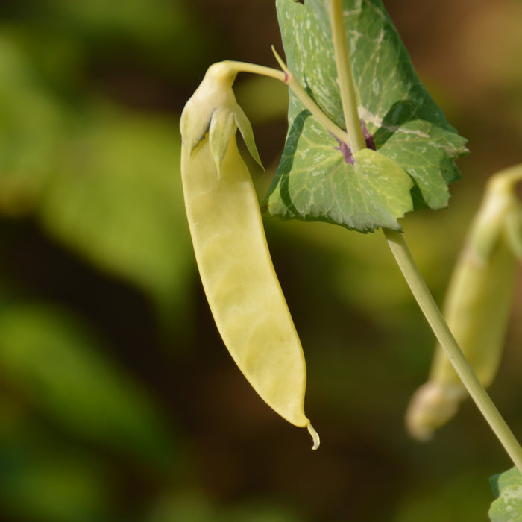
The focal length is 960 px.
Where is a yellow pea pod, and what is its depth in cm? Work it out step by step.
Position in the image: (238, 251)
Opposite edges: (199, 87), (315, 448)
Apparent size = √((315 − 199)² + (448 − 87)²) = 379 px
Real size ≈ 7.8 cm
Distance = focal length × real size / apparent size = 960 × 7.8 / 379 = 19.8 cm
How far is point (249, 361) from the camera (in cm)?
20.0
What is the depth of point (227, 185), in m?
0.20
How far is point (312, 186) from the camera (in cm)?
20.8
